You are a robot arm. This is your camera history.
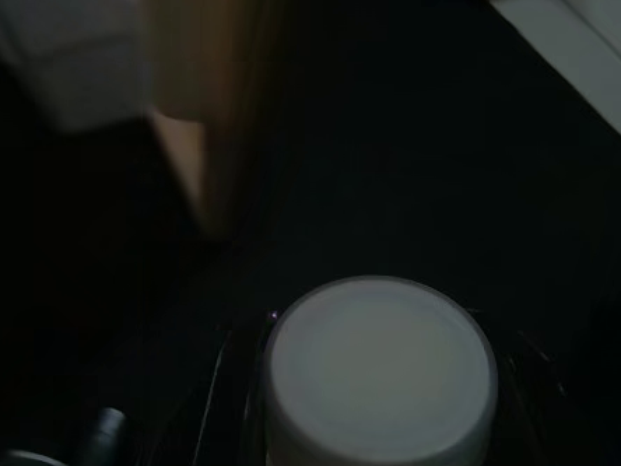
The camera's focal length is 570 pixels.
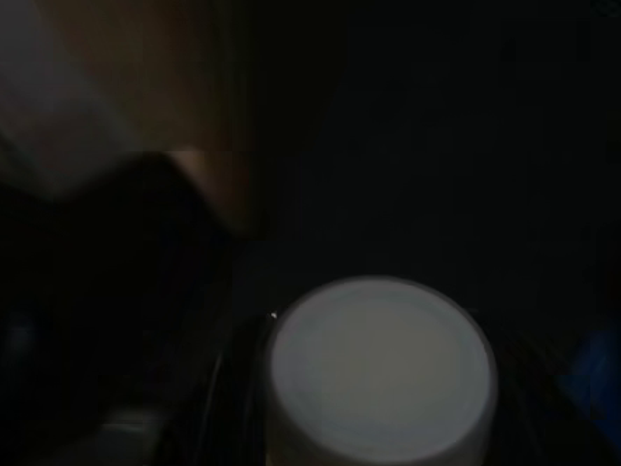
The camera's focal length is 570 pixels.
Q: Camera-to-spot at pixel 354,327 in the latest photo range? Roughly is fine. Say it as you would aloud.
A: Eight centimetres.
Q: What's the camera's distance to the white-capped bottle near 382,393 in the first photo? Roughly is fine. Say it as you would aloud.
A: Eight centimetres.
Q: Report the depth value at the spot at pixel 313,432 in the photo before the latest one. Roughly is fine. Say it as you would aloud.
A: Seven centimetres.
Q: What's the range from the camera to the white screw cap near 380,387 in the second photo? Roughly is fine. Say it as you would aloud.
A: Eight centimetres.
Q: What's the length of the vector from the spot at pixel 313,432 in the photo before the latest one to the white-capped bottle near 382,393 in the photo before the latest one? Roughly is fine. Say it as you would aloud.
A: One centimetre.
